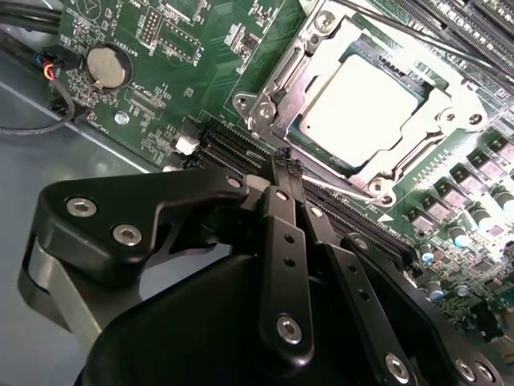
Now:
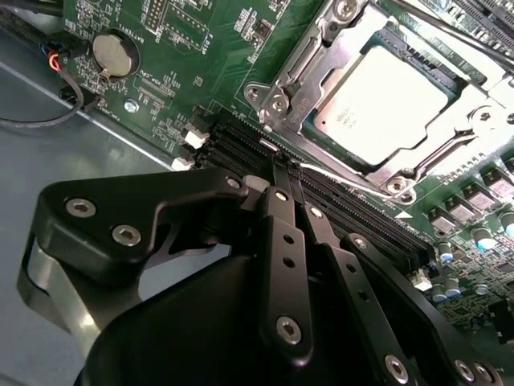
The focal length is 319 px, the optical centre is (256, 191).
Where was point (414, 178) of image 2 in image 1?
[392, 178]
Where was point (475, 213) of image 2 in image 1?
[450, 211]
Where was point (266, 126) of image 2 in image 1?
[253, 133]
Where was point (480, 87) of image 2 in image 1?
[444, 91]
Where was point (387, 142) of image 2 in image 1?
[366, 144]
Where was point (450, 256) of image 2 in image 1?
[431, 256]
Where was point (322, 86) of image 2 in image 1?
[306, 93]
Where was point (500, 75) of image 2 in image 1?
[459, 81]
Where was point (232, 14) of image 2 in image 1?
[222, 29]
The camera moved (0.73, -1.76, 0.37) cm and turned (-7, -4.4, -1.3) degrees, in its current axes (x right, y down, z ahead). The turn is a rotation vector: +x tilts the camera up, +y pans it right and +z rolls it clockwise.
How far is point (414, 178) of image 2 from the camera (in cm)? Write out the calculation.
In image 1: (392, 178)
Lens distortion: small
With the camera's turn undone = (392, 178) rotated by (7, 4.4, 1.3) degrees = (425, 141)
Parallax in y = 141 - 178 = -37 px
Pixels from centre = 141 - 191 = -50 px
Depth = (focal length × move down - pixels from centre × move ahead) / parallax = (319 × (-1.76) - (-50) × 0.37) / (-37) = (-561.44 - (-18.5)) / (-37) = -542.94 / (-37) = 14.7 cm
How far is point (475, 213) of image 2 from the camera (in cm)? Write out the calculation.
In image 1: (450, 211)
Lens distortion: small
With the camera's turn undone = (450, 211) rotated by (7, 4.4, 1.3) degrees = (485, 177)
Parallax in y = 177 - 213 = -36 px
Pixels from centre = 177 - 191 = -14 px
Depth = (focal length × move down - pixels from centre × move ahead) / parallax = (319 × (-1.76) - (-14) × 0.37) / (-36) = (-561.44 - (-5.18)) / (-36) = -556.26 / (-36) = 15.5 cm
